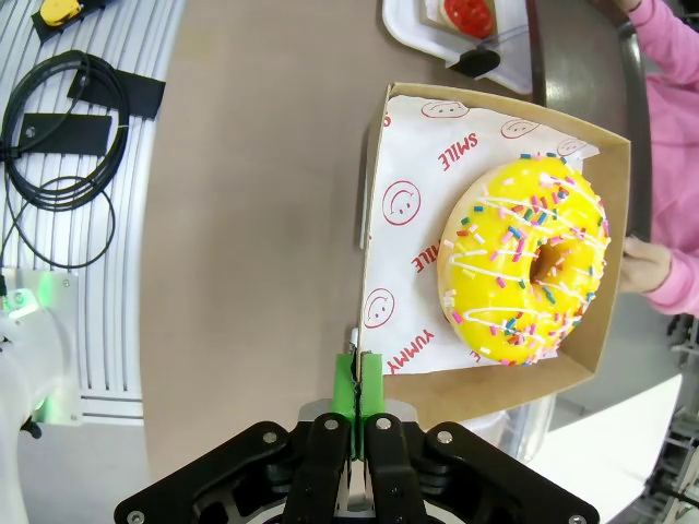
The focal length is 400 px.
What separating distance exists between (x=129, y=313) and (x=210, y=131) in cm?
29.5

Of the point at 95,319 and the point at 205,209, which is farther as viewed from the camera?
the point at 95,319

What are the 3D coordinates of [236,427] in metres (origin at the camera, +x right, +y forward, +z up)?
(-0.141, 0.451, -0.196)

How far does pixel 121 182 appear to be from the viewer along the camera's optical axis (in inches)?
19.34

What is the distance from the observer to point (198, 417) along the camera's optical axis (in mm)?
430

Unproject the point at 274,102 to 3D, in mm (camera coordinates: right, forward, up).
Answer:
(-89, 434, 200)

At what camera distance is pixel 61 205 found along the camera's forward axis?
0.45 m

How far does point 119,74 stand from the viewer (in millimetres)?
458

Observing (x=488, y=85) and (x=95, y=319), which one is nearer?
(x=95, y=319)

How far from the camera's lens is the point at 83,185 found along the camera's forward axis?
0.46 metres

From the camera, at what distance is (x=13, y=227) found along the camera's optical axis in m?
0.42

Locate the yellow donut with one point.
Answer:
(524, 274)

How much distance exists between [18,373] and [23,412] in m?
0.04

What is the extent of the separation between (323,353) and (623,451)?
1.21 metres

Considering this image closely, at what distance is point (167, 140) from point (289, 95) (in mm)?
155

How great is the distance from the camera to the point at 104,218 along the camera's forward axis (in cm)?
48.7

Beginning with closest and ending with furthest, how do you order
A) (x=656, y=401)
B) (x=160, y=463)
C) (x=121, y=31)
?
1. (x=160, y=463)
2. (x=121, y=31)
3. (x=656, y=401)

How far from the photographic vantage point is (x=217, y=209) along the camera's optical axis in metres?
0.42
